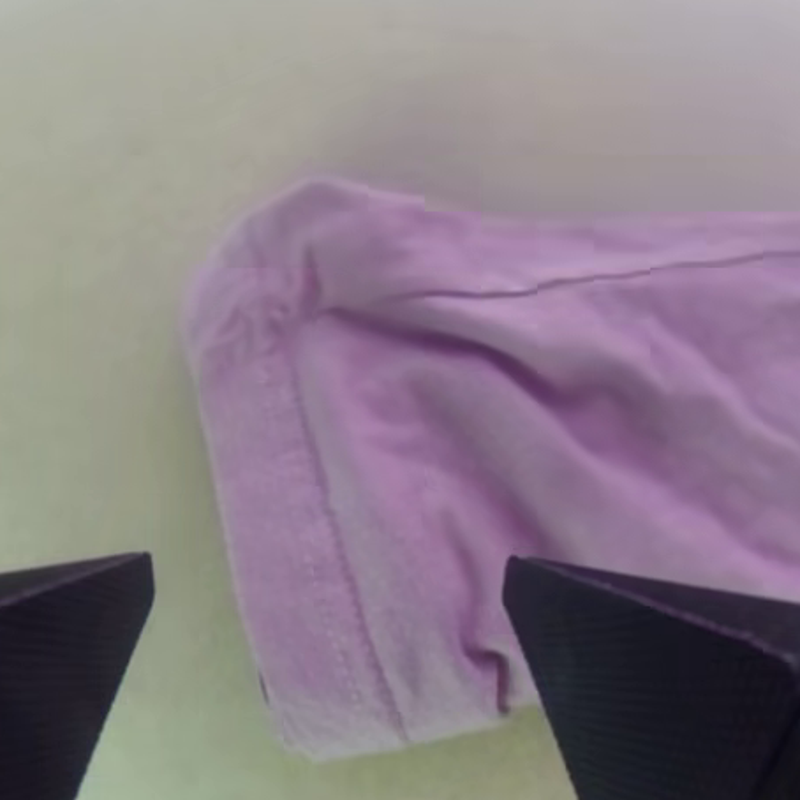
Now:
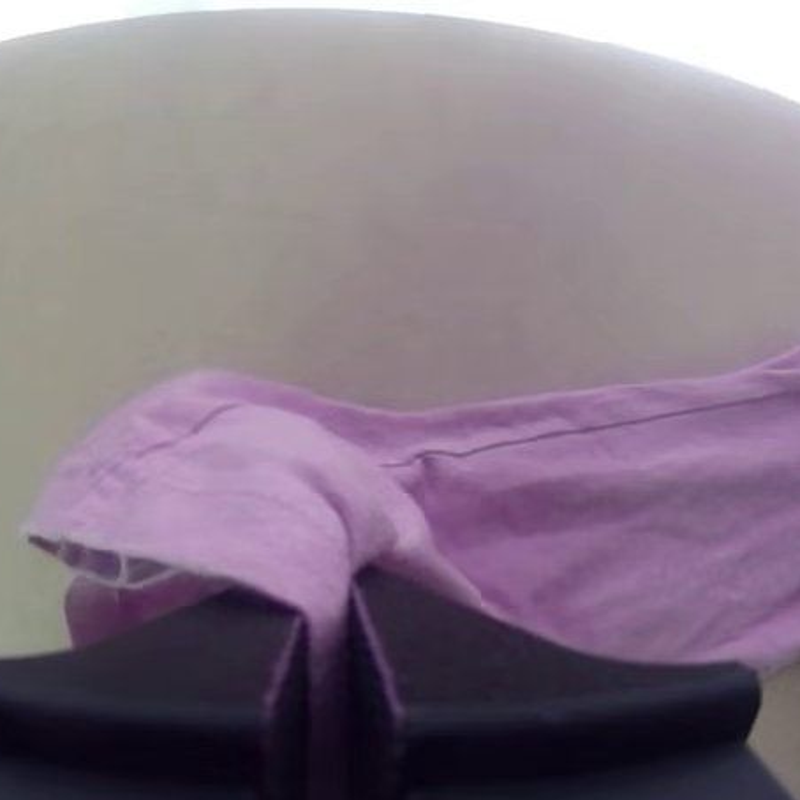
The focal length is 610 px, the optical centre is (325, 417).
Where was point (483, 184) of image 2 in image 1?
[666, 30]
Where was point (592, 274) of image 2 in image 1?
[779, 119]
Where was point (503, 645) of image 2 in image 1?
on the gripper
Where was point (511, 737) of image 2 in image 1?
on the gripper
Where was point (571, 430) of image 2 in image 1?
out of view
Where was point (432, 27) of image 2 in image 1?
out of view
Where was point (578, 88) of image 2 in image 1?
out of view
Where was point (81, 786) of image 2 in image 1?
on the gripper
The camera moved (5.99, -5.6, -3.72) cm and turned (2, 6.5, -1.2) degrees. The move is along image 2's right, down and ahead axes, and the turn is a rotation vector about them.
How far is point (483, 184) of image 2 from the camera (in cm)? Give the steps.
Same point in image 1: (666, 30)
Lens distortion: too large to triangulate
Depth by eye ≈ 25.9 cm
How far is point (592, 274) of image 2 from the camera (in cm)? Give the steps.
Same point in image 1: (779, 119)
Lens distortion: too large to triangulate
Depth by eye ≈ 25.2 cm
